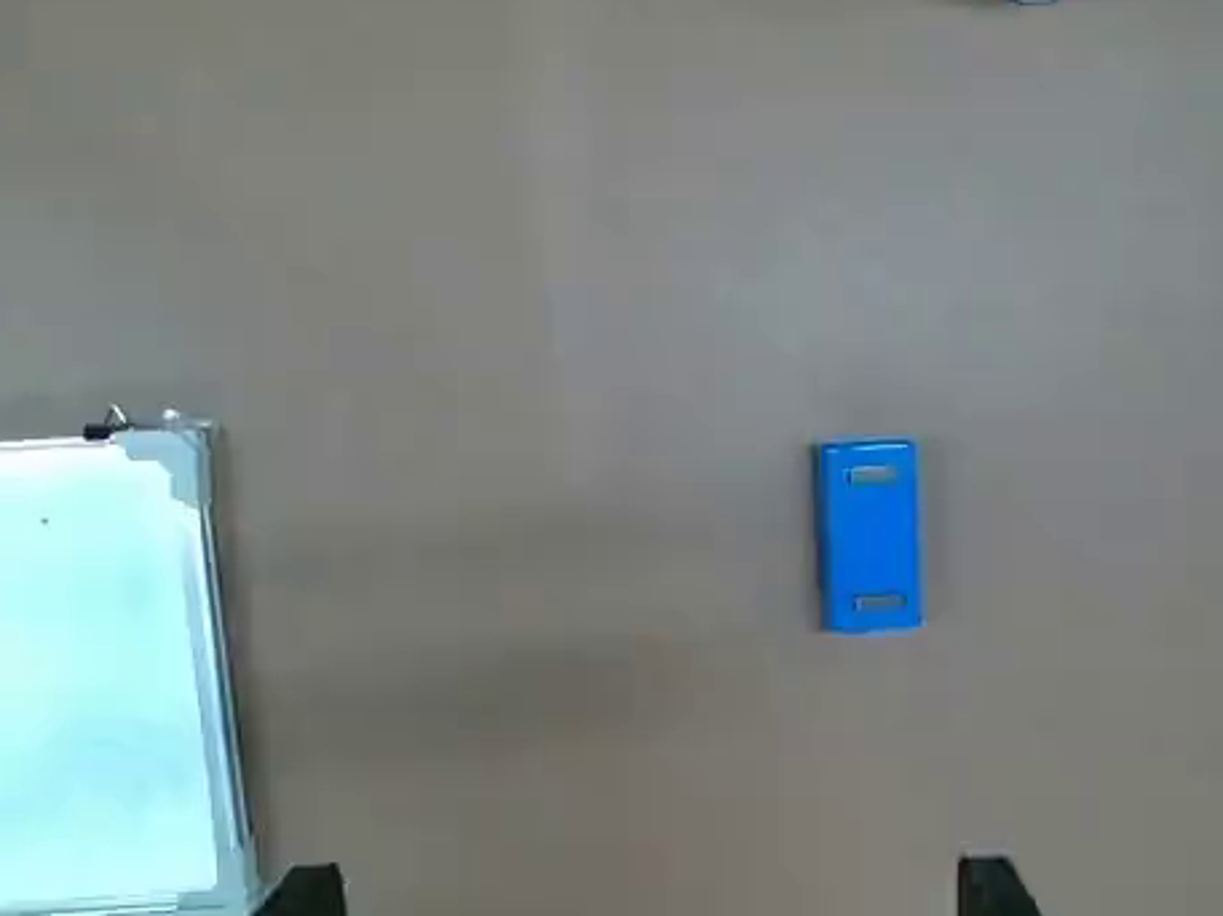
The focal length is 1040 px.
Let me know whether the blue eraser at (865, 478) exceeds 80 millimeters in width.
no

